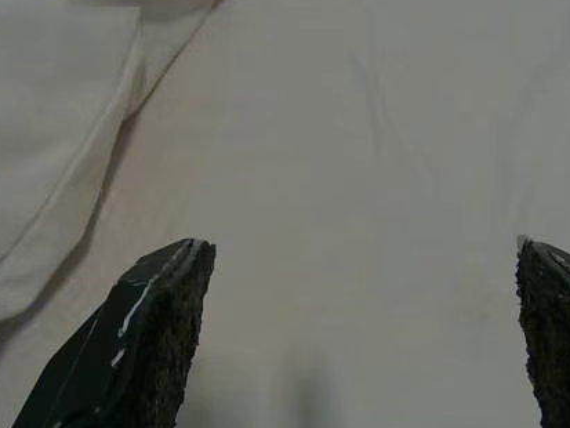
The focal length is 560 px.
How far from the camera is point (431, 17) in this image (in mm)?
460

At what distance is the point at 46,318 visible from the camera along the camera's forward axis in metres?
0.348

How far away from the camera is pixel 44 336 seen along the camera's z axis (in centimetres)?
34.2

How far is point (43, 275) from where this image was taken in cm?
33.2

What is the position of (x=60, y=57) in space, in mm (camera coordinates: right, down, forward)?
(-134, -93, 328)

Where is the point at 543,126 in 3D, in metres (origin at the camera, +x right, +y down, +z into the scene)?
(0.188, -0.064, 0.405)

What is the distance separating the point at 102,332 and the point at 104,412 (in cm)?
1.3

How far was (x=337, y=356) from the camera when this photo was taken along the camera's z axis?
33.5 centimetres

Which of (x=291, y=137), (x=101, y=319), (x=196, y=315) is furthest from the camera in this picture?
(x=291, y=137)

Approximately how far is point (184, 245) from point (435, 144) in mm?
324

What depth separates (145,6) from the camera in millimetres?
377

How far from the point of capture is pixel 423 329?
13.39 inches

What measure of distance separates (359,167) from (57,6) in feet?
0.722

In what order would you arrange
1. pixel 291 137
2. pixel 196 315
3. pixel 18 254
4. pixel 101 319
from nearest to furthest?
pixel 101 319 < pixel 196 315 < pixel 18 254 < pixel 291 137

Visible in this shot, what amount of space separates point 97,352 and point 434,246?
31.3cm

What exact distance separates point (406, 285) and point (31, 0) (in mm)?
282

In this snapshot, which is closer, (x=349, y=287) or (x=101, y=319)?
(x=101, y=319)

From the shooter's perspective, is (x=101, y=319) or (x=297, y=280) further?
(x=297, y=280)

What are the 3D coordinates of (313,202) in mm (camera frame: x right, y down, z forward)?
(20, -8, 383)

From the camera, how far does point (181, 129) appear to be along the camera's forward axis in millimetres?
413

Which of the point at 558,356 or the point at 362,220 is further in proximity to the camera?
the point at 362,220

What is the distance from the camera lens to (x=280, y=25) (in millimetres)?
460

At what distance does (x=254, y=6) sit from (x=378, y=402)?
0.329m
